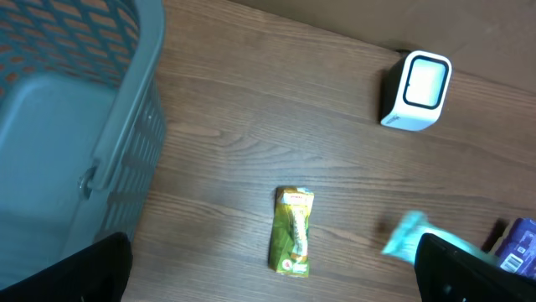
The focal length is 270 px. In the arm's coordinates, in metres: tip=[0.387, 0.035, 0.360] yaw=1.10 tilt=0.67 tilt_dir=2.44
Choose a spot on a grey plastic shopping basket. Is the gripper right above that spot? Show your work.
Grey plastic shopping basket: pixel (82, 122)
Where the gripper would land: (226, 214)
Gap right in the picture ≈ -0.230 m
Gap up in the picture ≈ 0.137 m
Picture right, in the arm's axes = (cos(yaw), sin(yaw)) = (cos(1.10), sin(1.10)) = (0.454, 0.891)
Picture up, in the arm's axes = (-sin(yaw), cos(yaw)) = (-0.891, 0.454)
Move = gap right × picture right + gap up × picture up = -0.230 × (0.454, 0.891) + 0.137 × (-0.891, 0.454) = (-0.226, -0.143) m
New position = tip + move = (0.387, 0.035) + (-0.226, -0.143) = (0.161, -0.108) m
Distance to move = √((-0.226)² + (-0.143)²) = 0.267 m
Lined up (within 0.02 m)? 0.267 ≥ 0.02, so no
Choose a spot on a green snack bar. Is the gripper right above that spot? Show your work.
Green snack bar: pixel (289, 244)
Where the gripper would land: (226, 214)
Gap right in the picture ≈ 0.096 m
Gap up in the picture ≈ -0.044 m
Picture right, in the arm's axes = (cos(yaw), sin(yaw)) = (cos(1.10), sin(1.10)) = (0.454, 0.891)
Picture up, in the arm's axes = (-sin(yaw), cos(yaw)) = (-0.891, 0.454)
Move = gap right × picture right + gap up × picture up = 0.096 × (0.454, 0.891) + (-0.044) × (-0.891, 0.454) = (0.083, 0.066) m
New position = tip + move = (0.387, 0.035) + (0.083, 0.066) = (0.470, 0.101) m
Distance to move = √(0.083² + 0.066²) = 0.106 m
Lined up (within 0.02 m)? 0.106 ≥ 0.02, so no
